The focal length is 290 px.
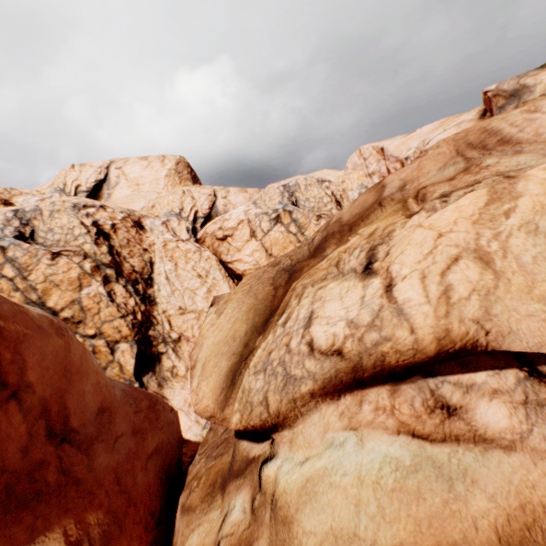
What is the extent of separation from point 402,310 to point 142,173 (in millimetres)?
70998

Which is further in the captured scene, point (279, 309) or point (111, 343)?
point (111, 343)

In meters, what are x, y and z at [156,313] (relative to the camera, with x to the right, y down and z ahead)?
(-11.33, 3.97, 28.36)

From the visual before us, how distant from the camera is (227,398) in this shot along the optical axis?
5.86m

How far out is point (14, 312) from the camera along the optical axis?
5814 millimetres

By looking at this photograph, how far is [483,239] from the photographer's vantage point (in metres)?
4.04

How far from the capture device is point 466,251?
395cm

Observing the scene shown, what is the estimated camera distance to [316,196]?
131 feet

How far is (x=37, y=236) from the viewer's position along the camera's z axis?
24.4 meters

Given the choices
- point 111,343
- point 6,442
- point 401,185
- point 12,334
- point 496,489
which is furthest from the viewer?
point 111,343

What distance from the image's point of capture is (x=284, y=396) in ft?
18.3

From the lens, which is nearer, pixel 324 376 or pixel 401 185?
pixel 324 376

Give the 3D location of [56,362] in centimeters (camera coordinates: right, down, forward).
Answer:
(-467, 193, 623)

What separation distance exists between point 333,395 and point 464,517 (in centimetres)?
230

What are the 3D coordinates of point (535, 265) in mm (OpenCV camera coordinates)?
(3393, -102, 3887)

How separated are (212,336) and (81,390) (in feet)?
10.5

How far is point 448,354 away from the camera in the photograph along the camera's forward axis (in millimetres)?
3988

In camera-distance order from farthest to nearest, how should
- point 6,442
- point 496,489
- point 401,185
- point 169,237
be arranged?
point 169,237
point 401,185
point 6,442
point 496,489

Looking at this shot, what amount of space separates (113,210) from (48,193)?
47.9m

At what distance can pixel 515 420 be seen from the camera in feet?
13.6

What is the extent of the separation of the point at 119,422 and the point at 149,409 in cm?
185

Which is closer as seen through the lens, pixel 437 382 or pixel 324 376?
pixel 437 382

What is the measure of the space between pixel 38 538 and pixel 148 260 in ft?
91.6
